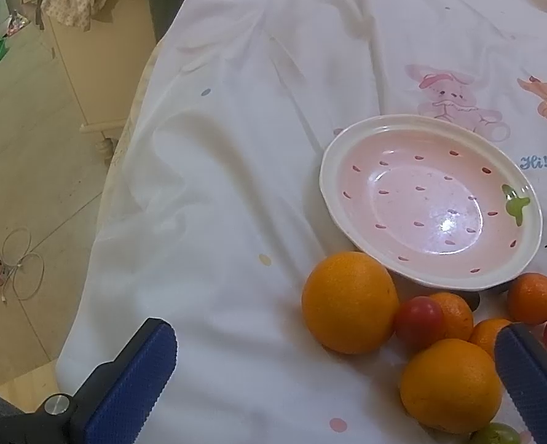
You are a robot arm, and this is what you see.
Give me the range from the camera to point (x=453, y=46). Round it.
It's about 48 cm away.
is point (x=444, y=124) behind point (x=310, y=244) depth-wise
Yes.
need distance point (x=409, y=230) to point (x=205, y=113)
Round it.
My estimate is 21 cm.
